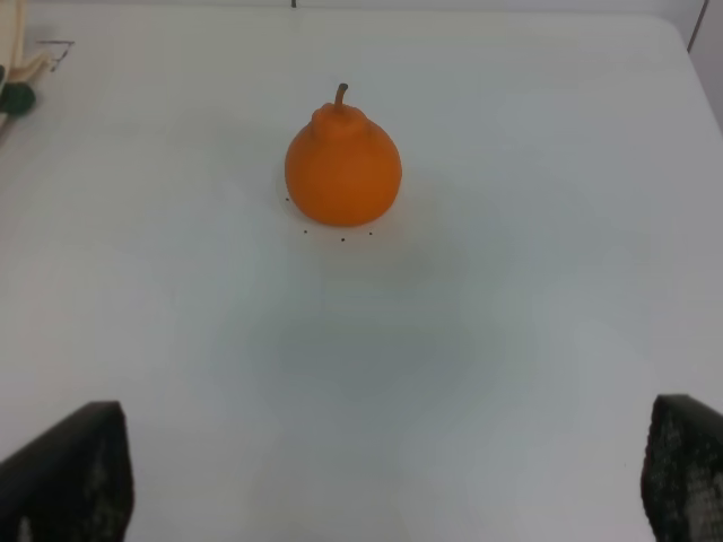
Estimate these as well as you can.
[request] What is the fingertip distance to the orange?
[reply] 36.4 centimetres
